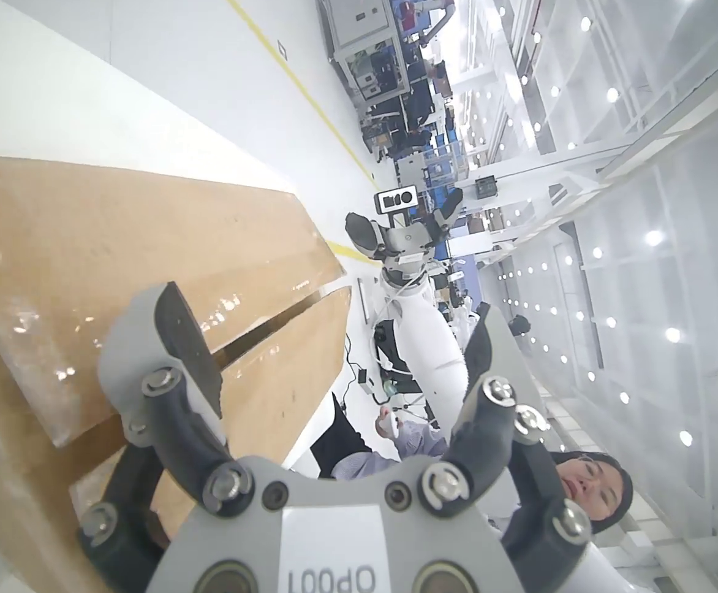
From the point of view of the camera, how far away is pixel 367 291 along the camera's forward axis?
345.4 cm

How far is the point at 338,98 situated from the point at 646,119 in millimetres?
4002

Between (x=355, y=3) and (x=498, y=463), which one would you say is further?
(x=355, y=3)

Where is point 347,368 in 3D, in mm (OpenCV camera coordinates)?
(-101, 595, 2449)

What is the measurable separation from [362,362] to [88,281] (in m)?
2.812

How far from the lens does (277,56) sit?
222.2cm

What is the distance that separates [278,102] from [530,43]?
552.5cm

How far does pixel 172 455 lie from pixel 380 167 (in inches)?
237.90

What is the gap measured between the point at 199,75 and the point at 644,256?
577.5 cm

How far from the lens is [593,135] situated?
4.525 metres

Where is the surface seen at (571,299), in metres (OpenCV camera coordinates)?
(4.493, 0.068, 6.237)

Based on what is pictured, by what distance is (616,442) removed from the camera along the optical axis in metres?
5.634

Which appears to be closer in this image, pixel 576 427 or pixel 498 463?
pixel 498 463

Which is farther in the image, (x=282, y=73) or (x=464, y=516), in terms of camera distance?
(x=282, y=73)

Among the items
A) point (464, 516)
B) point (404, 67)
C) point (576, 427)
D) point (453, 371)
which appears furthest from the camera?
point (576, 427)

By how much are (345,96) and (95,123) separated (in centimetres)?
461.0

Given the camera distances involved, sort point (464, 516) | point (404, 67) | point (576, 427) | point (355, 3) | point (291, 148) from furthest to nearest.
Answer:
point (576, 427)
point (404, 67)
point (355, 3)
point (291, 148)
point (464, 516)

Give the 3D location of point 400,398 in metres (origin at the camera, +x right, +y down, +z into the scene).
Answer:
(0.492, 1.219, 3.528)

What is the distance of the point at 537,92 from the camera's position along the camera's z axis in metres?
5.450

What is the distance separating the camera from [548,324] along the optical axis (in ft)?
23.300

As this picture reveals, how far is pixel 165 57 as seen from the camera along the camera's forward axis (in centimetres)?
114.8

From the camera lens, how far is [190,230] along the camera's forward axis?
0.586ft

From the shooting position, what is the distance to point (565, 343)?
6.968 m
